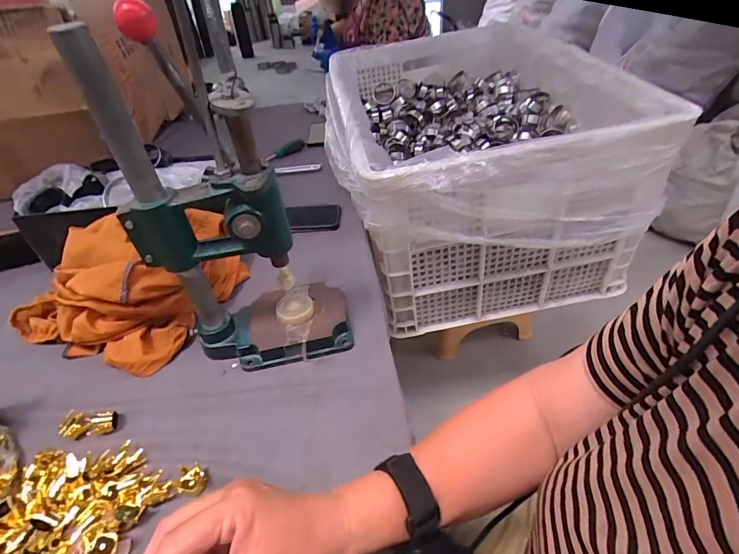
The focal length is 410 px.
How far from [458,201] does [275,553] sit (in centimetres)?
59.2

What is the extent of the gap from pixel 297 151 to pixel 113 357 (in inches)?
27.91

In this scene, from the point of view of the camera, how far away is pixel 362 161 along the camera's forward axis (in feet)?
2.311

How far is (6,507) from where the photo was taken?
412 millimetres

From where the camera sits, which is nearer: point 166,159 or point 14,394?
point 14,394

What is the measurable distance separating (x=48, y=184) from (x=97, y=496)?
662mm

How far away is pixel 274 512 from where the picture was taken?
26.6cm

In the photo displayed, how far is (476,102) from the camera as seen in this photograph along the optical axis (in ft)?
4.076

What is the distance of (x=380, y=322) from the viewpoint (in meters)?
0.591

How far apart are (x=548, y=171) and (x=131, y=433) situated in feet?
2.359

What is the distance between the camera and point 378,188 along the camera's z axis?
676 mm

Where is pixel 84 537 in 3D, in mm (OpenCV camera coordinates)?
(-266, 243, 382)

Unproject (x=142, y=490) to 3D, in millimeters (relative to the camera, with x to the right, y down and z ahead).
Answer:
(-232, 218, 418)

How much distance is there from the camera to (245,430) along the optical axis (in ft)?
1.550

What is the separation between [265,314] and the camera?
1.875 ft

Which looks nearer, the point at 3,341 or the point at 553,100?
the point at 3,341

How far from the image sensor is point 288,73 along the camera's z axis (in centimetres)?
191.5

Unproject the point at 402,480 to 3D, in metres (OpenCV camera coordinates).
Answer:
(0.025, 0.154, 0.308)

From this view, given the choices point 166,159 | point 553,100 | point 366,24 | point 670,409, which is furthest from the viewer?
point 366,24

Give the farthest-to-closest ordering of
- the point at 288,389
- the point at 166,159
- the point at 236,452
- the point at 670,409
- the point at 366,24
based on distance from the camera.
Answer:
the point at 366,24, the point at 166,159, the point at 288,389, the point at 236,452, the point at 670,409

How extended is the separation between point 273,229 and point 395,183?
0.880 feet

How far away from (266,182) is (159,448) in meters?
0.326

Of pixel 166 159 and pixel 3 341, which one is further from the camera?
pixel 166 159
